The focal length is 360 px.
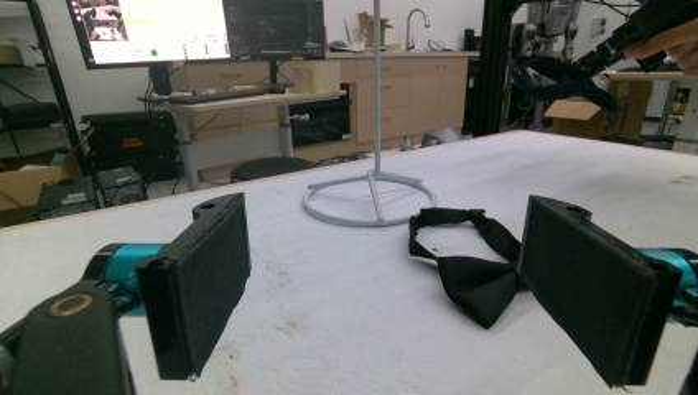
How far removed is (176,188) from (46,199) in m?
1.121

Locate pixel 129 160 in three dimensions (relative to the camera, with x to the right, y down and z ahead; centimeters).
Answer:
(-155.1, -26.1, 250.0)

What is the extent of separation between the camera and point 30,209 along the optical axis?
1.878m

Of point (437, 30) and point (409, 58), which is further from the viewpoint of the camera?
point (437, 30)

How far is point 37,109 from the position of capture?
2198mm

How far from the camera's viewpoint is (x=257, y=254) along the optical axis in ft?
0.898

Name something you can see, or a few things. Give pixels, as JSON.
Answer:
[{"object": "black bow tie", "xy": [466, 277]}]

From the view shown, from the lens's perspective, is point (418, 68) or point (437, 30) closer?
point (418, 68)

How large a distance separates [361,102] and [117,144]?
6.073ft

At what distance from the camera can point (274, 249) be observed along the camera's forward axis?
0.281 metres

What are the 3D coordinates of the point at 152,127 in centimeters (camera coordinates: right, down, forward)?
(-135.7, -48.2, 244.6)

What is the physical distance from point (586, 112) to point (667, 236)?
2155mm

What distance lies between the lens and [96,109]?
8.408ft

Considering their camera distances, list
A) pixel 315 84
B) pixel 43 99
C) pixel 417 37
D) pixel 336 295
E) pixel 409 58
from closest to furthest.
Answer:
pixel 336 295
pixel 315 84
pixel 43 99
pixel 409 58
pixel 417 37

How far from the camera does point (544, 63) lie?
1.375ft

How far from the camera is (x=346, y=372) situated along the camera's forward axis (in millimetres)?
167

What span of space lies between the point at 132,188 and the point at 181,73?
3.846 ft

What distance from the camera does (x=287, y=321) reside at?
20.1 cm
